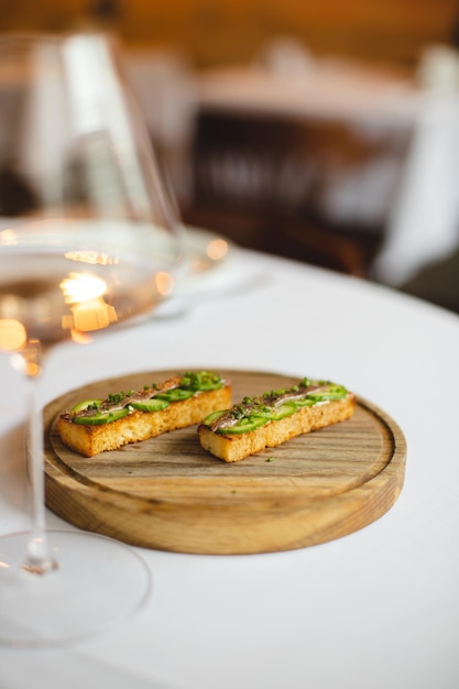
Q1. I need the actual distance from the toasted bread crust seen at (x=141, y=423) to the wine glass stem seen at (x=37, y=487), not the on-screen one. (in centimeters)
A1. 13.5 centimeters

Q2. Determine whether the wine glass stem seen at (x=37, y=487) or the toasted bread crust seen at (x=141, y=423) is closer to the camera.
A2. The wine glass stem

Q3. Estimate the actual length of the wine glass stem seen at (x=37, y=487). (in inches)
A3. 4.0 inches

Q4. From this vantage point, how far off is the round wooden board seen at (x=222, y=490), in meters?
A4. 0.798 meters

